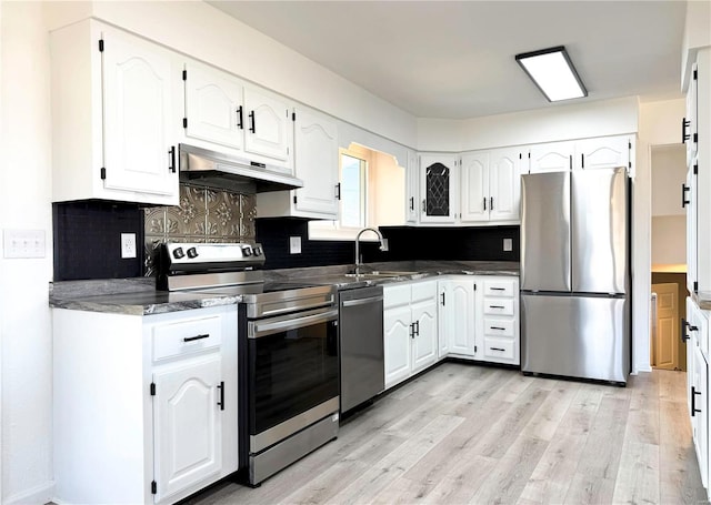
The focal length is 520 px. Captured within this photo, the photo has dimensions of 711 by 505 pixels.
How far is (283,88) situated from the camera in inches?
122

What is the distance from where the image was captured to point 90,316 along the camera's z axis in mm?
2041

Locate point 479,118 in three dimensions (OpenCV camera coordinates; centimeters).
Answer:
(116, -126, 482)

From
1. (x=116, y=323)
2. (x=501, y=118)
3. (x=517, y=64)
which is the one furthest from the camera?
(x=501, y=118)

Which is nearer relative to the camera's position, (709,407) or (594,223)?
(709,407)

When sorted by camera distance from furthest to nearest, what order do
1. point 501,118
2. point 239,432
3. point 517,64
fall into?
point 501,118
point 517,64
point 239,432

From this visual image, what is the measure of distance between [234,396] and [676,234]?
562cm

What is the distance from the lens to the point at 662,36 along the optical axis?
9.93 ft

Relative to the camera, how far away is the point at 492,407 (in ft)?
11.3

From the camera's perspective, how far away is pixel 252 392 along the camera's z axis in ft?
7.54

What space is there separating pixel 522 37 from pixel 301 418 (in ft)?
8.12

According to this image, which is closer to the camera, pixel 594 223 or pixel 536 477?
pixel 536 477

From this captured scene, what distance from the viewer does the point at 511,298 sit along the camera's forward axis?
4.41 m

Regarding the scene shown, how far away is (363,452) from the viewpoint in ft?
8.87

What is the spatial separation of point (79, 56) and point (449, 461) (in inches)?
98.5

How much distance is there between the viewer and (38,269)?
7.08 feet

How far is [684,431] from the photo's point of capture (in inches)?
117

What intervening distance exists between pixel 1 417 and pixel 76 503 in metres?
0.46

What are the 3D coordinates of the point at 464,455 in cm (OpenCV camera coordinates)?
(57, 105, 266)

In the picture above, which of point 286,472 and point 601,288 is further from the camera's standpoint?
point 601,288

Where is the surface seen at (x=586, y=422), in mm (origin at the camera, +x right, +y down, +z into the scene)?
(1405, 1036, 3139)

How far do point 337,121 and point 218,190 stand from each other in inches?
42.7

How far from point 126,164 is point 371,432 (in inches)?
76.8
